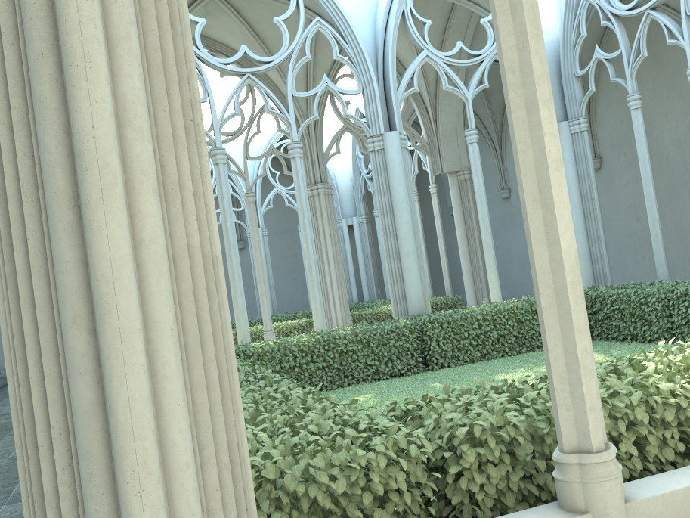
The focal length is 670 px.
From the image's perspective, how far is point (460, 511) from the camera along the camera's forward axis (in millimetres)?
2933

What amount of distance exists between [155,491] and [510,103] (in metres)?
1.92

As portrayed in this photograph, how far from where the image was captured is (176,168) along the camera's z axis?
2.15 metres

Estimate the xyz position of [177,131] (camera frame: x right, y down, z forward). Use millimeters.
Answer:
(-550, -419, 2190)

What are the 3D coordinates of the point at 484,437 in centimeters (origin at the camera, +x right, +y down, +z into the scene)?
(59, 76, 287)

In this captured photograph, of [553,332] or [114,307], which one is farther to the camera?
[553,332]

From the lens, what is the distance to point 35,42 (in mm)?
1968

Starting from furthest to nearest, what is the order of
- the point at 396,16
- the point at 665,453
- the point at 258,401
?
the point at 396,16
the point at 258,401
the point at 665,453

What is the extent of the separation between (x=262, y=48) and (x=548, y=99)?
13.0 m

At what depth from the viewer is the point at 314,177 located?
52.5 feet

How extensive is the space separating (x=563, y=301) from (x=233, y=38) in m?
14.0

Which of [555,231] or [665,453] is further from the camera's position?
[665,453]

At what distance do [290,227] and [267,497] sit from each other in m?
26.4

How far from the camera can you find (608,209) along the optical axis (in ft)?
60.1

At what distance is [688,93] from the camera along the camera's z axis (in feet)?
50.4

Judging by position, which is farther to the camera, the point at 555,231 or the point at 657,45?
the point at 657,45

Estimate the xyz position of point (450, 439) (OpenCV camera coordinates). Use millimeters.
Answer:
(483, 831, 3088)

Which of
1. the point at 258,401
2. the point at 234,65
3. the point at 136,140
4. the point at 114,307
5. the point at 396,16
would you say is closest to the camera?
the point at 114,307

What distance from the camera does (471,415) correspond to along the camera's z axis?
10.1 ft

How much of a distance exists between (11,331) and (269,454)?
138 centimetres

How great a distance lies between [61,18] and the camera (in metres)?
1.92

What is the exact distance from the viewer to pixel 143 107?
2.06 meters

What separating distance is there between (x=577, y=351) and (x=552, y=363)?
0.36 ft
